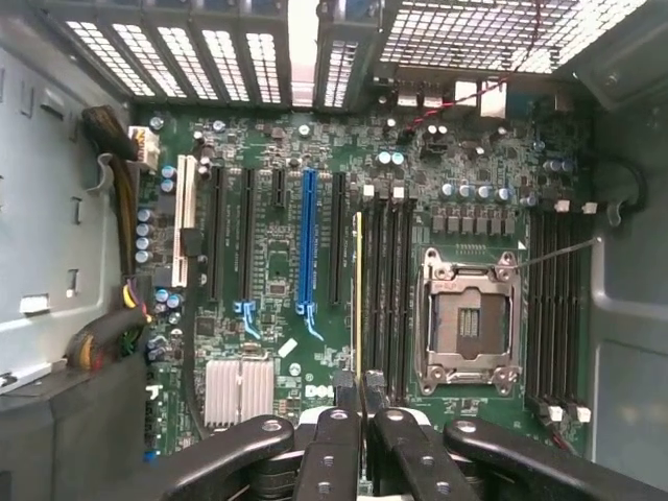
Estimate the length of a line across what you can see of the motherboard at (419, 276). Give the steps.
True span ≈ 31.2 cm
Endpoints: (147, 278), (587, 275)
Span in the image = √((587 - 147)² + (278 - 275)²) = 440 px
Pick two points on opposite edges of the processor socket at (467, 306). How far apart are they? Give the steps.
True span ≈ 8.3 cm
Endpoints: (467, 264), (467, 383)
Span in the image = 383 - 264 = 119 px
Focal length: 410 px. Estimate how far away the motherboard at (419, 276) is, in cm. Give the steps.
Depth = focal length · true span / span in the image = 410 · 31.2 / 440 = 29.1 cm
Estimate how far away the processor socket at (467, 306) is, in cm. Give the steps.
Depth = focal length · true span / span in the image = 410 · 8.3 / 119 = 28.6 cm
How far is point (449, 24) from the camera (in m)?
0.211
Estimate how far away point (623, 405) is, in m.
0.267
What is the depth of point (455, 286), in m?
0.285
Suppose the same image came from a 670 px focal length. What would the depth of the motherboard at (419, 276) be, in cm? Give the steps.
Depth = focal length · true span / span in the image = 670 · 31.2 / 440 = 47.5 cm
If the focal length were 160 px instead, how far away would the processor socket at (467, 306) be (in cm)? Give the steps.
Depth = focal length · true span / span in the image = 160 · 8.3 / 119 = 11.2 cm
